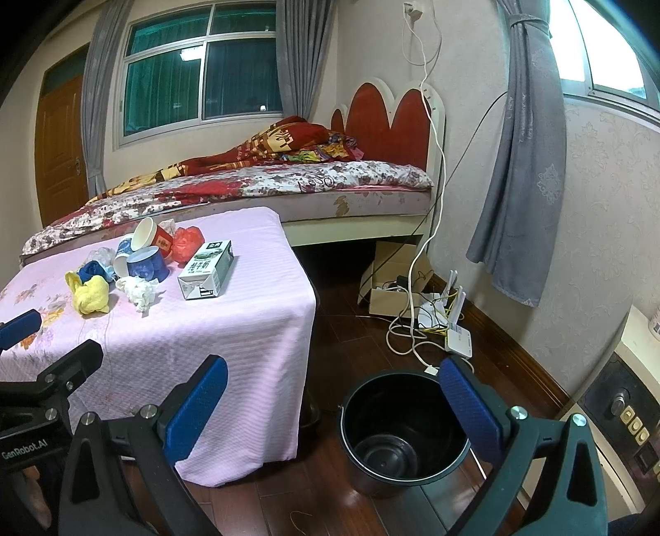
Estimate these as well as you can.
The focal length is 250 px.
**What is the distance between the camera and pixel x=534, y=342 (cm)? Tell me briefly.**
Roughly 66.8 cm from the viewpoint.

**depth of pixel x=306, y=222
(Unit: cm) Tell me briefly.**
About 90.6 cm.

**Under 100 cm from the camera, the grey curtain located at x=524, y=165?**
Yes

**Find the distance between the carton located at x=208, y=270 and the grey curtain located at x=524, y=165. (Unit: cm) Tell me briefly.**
Around 76.7 cm.

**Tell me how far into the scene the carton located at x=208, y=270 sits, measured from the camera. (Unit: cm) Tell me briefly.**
Estimated at 31.5 cm.

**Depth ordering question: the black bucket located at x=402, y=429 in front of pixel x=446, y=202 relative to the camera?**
Yes

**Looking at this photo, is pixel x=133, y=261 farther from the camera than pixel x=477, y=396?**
Yes

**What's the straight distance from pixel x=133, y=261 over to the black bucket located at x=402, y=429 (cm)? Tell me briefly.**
Roughly 67.9 cm.

